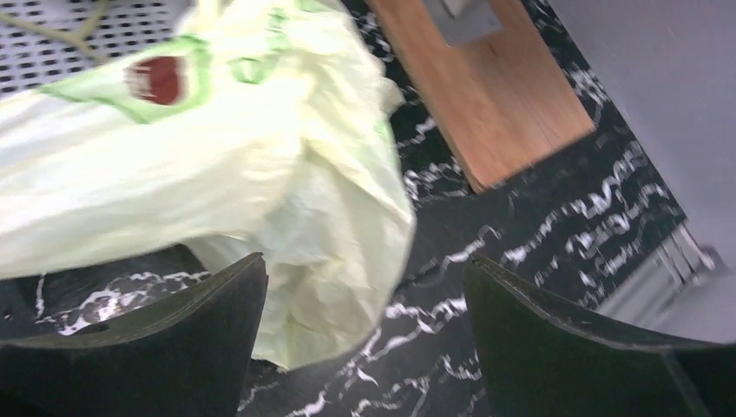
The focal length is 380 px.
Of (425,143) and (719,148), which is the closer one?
(425,143)

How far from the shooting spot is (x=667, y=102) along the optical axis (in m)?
0.509

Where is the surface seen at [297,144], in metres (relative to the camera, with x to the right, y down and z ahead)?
(-0.033, -0.031, 0.173)

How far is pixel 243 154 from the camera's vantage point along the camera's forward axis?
16.5 cm

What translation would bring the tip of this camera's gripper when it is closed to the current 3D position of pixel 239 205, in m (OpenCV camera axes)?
(-0.057, -0.022, 0.021)

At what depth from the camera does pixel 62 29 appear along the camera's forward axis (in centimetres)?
31.9

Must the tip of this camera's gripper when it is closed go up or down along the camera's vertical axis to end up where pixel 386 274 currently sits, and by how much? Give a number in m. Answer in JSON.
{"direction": "down", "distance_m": 0.021}

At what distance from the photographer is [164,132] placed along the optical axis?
0.159m

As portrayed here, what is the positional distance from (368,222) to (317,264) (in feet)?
0.138

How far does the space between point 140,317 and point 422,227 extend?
0.327 meters

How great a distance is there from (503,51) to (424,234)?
0.892 ft

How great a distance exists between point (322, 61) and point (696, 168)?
57.1 cm

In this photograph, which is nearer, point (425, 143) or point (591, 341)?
point (591, 341)

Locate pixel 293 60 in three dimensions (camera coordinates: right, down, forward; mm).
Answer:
(-37, -76, 186)

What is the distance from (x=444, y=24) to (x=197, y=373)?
473mm

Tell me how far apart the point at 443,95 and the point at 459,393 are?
31.7 centimetres

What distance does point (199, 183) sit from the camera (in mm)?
160

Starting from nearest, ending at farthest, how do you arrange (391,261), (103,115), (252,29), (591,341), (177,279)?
1. (591,341)
2. (103,115)
3. (252,29)
4. (391,261)
5. (177,279)

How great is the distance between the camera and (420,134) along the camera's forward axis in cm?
42.1

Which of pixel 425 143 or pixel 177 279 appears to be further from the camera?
pixel 425 143

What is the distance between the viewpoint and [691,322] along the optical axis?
47.7 centimetres

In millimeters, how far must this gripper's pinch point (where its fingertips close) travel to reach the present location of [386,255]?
92

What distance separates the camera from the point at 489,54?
1.544ft

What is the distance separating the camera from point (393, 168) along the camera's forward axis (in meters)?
0.231

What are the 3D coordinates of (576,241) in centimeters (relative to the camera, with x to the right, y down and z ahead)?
(25.4, 3.6, 45.7)

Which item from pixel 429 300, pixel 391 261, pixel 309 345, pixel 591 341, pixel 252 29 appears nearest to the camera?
pixel 591 341

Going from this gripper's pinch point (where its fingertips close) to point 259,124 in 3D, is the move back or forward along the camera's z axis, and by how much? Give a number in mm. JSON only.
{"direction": "forward", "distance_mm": 19}
